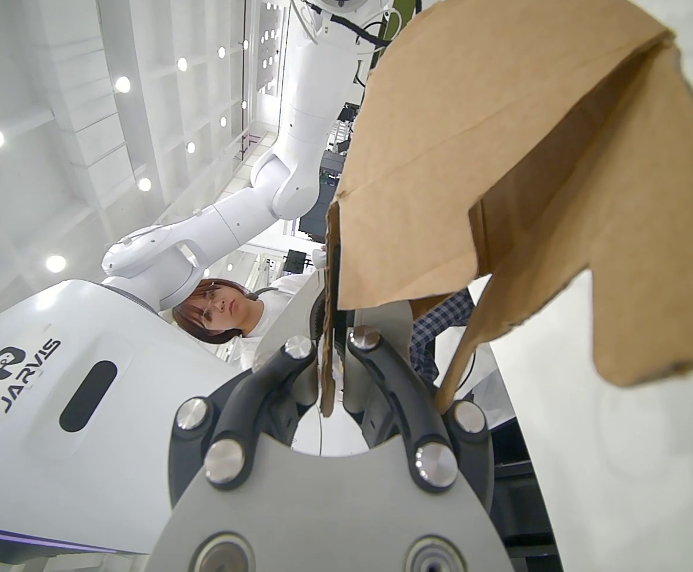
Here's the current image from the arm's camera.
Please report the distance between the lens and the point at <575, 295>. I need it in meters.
0.263 m

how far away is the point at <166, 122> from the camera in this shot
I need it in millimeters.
4277 mm

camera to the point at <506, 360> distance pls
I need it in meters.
0.348 m

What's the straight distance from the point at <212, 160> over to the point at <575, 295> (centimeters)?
676.8 cm

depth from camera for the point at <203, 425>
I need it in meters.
0.066 m

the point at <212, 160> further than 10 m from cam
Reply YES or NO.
NO

